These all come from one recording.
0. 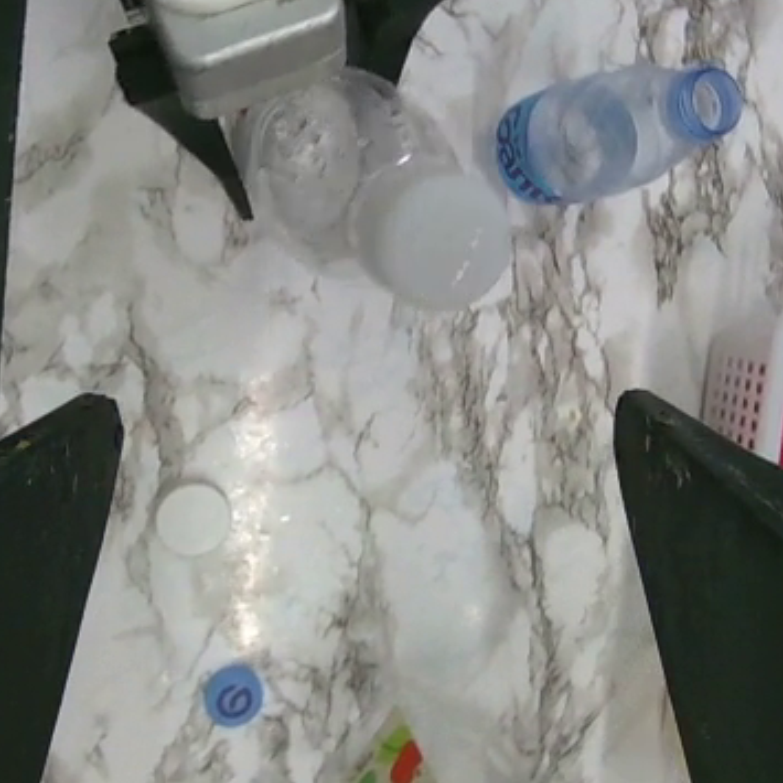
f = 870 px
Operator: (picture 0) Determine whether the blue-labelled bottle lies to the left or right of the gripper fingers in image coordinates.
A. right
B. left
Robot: A. right
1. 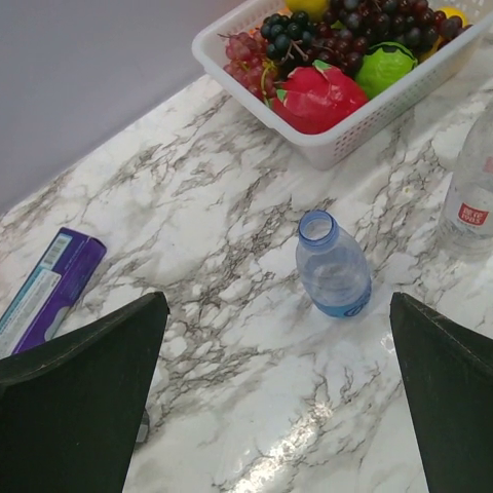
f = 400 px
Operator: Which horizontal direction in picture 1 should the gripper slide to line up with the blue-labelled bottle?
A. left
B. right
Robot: B. right
